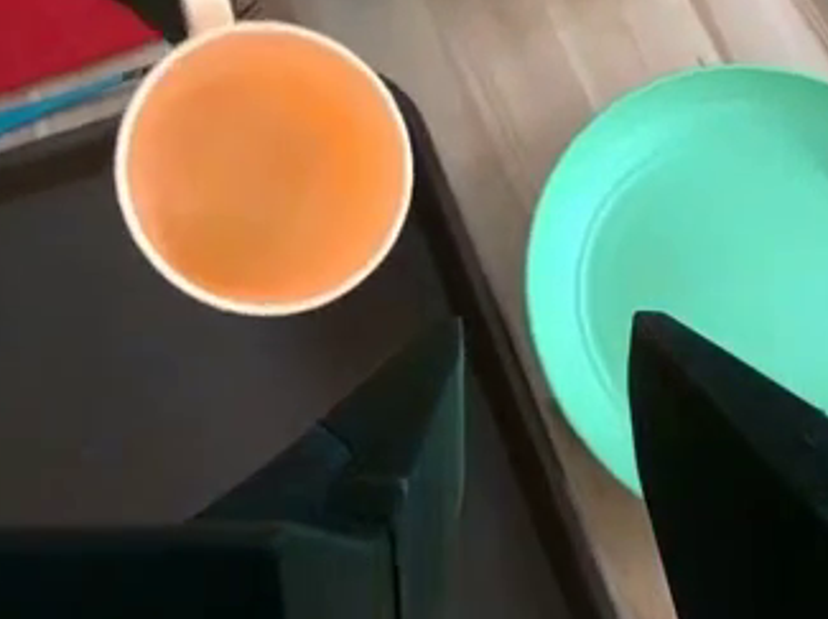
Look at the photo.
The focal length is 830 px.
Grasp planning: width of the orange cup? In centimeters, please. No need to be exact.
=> roughly 8cm
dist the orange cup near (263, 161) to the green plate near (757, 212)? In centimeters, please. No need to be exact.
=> roughly 31cm
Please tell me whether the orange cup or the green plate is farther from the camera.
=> the green plate
